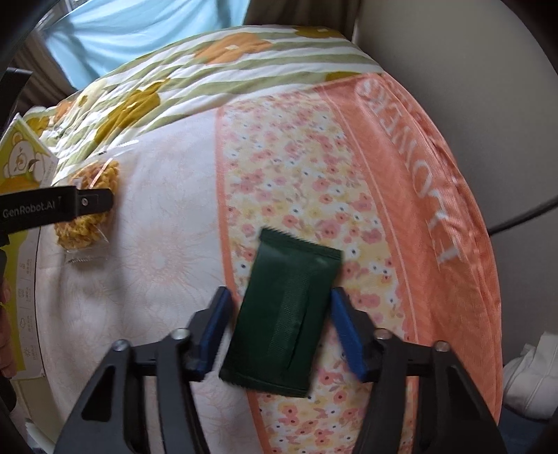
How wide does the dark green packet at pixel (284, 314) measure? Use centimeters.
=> Something like 4.6 cm.
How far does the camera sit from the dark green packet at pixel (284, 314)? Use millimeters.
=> Its depth is about 107 mm.
